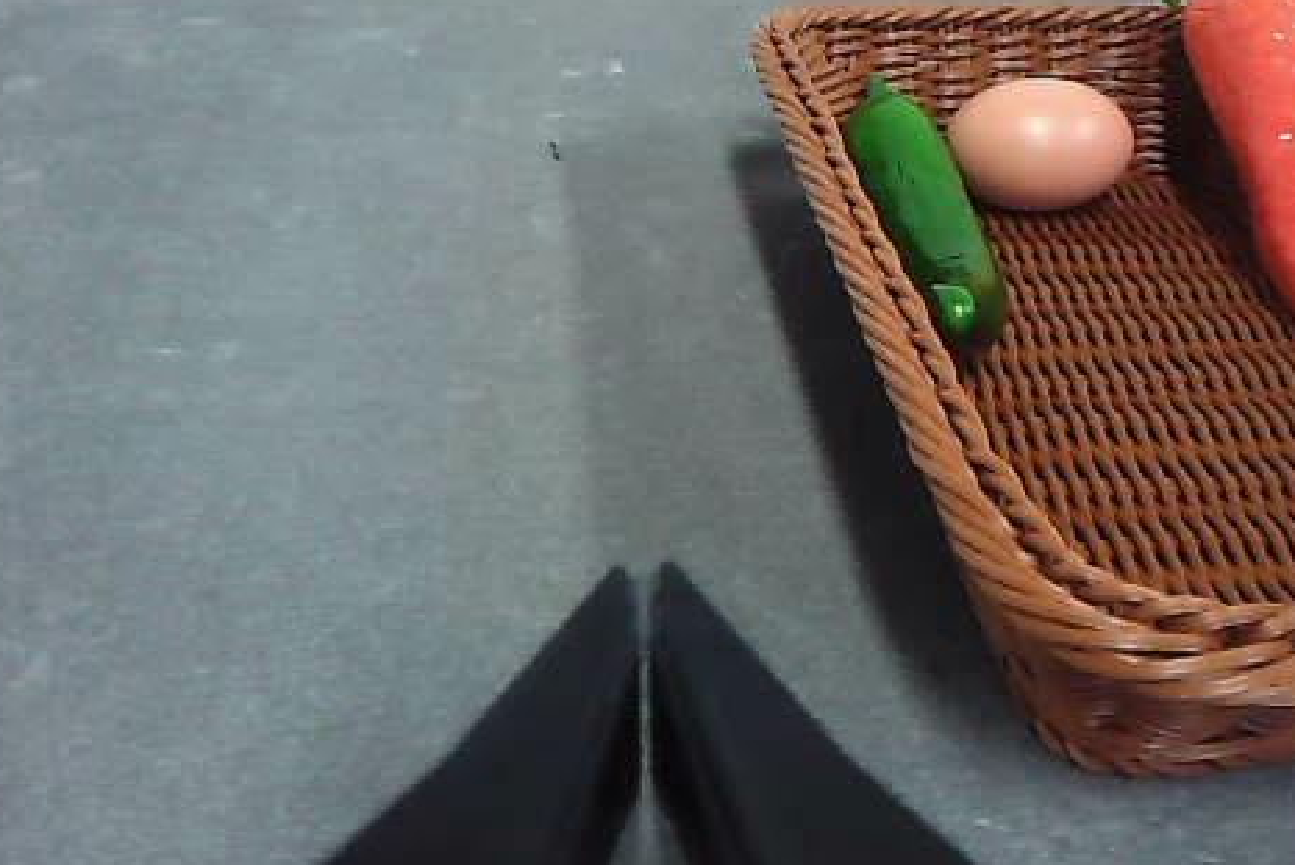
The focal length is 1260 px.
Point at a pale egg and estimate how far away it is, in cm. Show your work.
Location: (1043, 143)
Endpoints: (1040, 79), (1040, 209)
Apparent span = 209 - 79 = 130 px
Physical span ~ 4.6 cm
Distance from the camera = focal length * physical span / apparent span = 1260 * 4.6 / 130 = 44.6 cm
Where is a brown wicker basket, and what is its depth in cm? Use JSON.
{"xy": [1232, 538], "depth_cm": 31.1}
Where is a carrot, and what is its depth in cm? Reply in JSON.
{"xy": [1251, 29], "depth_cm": 41.9}
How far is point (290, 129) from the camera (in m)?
0.510
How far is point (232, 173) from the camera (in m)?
0.476
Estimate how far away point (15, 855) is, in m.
0.242
